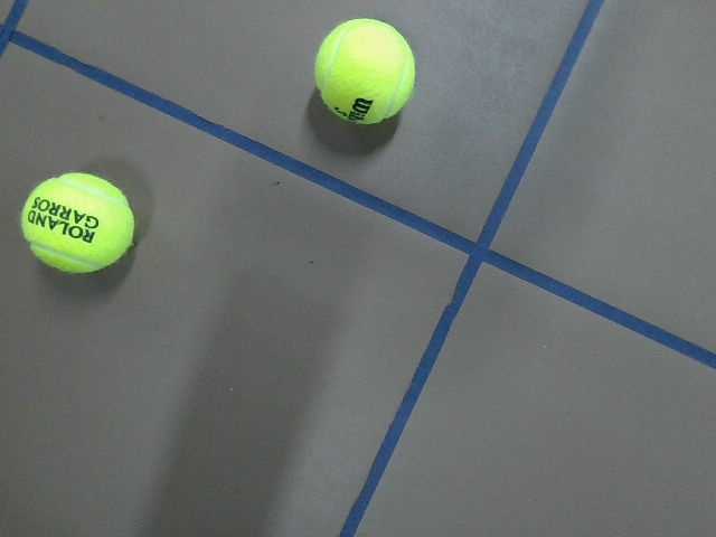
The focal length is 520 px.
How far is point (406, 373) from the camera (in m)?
0.383
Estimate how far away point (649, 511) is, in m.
0.376
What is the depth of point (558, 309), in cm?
38.2
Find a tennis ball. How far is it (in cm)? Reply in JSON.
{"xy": [364, 60], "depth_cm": 32.6}
